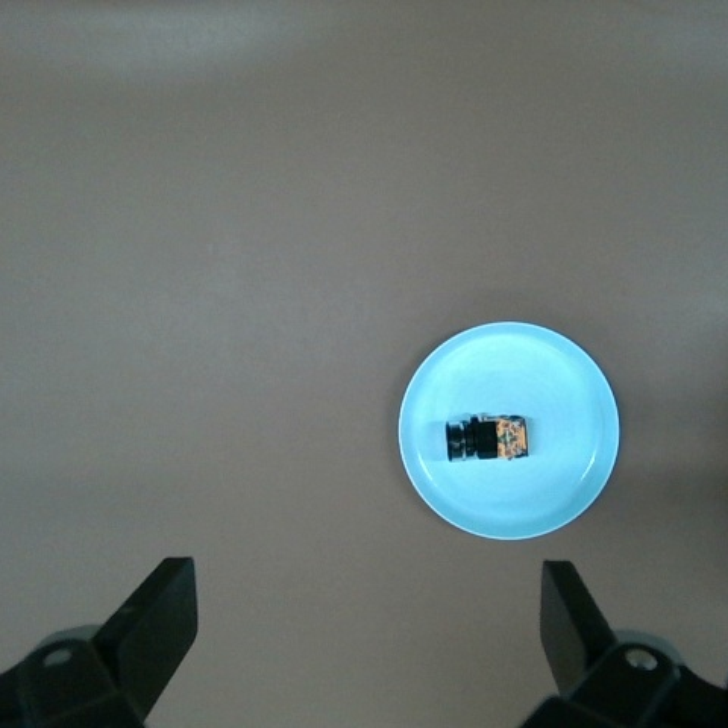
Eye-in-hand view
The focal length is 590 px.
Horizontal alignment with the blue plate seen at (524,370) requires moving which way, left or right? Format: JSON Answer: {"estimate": "right"}
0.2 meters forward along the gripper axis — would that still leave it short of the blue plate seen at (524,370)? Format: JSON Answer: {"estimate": true}
